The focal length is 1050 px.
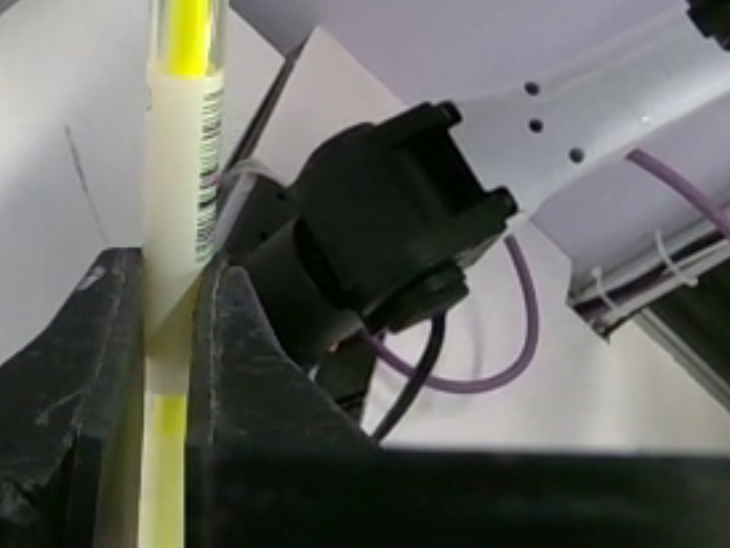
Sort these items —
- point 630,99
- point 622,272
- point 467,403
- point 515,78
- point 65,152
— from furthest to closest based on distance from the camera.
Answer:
point 622,272 > point 515,78 > point 467,403 > point 65,152 > point 630,99

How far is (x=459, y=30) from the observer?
2.446 ft

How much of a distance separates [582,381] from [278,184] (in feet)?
0.95

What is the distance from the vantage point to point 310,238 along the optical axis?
479mm

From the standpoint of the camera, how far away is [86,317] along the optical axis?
0.377ft

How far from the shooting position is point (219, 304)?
0.397ft

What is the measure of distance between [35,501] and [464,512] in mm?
38

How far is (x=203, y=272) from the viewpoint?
0.441 ft

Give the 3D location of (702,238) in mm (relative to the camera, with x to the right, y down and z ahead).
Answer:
(237, -28, 784)

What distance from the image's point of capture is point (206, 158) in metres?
0.13

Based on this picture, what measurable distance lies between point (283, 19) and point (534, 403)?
0.32m

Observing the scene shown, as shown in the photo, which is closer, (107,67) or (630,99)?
(630,99)

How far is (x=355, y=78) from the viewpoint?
756mm

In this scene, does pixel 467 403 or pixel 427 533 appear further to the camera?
pixel 467 403

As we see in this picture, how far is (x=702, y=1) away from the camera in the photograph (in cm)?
30.9

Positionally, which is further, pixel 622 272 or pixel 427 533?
pixel 622 272

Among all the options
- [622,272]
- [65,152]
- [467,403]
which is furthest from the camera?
[622,272]

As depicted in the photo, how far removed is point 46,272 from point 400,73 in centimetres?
37.8

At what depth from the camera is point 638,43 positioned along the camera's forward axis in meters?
0.48

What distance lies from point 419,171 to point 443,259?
39mm

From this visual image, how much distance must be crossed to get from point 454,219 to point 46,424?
374 mm

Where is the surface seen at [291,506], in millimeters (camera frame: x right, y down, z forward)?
(-2, 7, 34)

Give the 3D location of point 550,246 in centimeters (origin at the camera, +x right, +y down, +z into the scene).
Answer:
(14.0, -2.3, 83.6)
